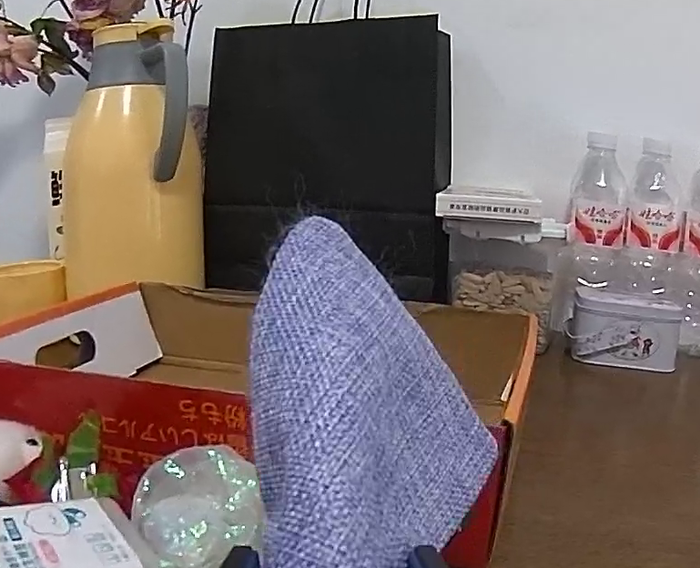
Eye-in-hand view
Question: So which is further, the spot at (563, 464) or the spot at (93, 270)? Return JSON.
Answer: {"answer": "spot at (93, 270)"}

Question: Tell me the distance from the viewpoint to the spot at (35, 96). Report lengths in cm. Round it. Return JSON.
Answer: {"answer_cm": 90}

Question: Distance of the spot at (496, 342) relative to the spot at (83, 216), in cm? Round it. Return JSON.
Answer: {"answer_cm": 39}

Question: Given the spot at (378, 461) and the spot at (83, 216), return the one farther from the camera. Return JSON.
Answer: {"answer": "spot at (83, 216)"}

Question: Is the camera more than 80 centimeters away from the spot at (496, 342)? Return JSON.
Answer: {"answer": false}

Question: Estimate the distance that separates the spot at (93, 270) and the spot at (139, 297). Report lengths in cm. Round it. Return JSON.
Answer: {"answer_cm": 8}

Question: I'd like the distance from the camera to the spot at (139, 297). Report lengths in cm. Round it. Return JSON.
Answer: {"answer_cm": 56}

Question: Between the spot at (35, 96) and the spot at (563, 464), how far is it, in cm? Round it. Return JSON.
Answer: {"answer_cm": 87}

